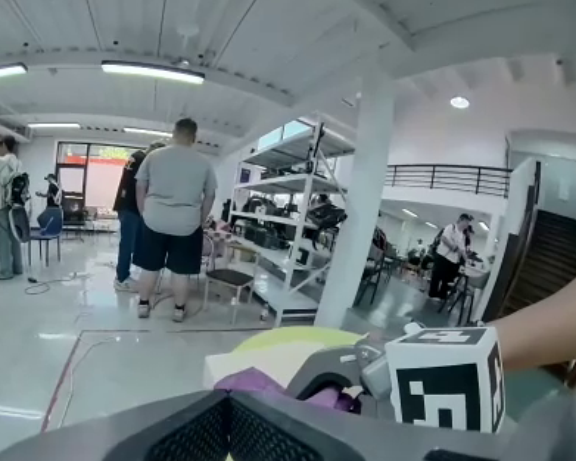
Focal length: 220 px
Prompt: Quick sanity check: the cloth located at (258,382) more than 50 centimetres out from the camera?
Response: no

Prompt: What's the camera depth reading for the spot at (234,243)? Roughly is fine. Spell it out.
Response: two hundred thirty-eight centimetres

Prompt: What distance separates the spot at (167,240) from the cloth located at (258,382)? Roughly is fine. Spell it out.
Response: one hundred seventy centimetres

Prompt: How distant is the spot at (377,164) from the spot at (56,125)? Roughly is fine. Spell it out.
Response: five hundred eighty-five centimetres

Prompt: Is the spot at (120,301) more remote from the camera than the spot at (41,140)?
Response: no

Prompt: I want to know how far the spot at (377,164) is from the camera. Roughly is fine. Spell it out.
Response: two hundred twelve centimetres

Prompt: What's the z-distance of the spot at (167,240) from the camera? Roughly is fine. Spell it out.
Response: one hundred sixty-three centimetres

